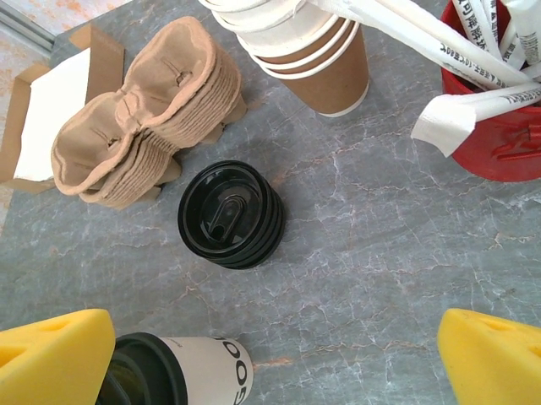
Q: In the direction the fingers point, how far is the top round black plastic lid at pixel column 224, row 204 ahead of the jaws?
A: 20 centimetres
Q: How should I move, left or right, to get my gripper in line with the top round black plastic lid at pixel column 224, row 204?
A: left
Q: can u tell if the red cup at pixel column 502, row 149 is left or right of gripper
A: right
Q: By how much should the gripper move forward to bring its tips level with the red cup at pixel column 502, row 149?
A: 11 centimetres
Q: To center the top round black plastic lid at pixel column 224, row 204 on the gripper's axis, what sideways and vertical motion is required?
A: left by 5 centimetres and down by 7 centimetres
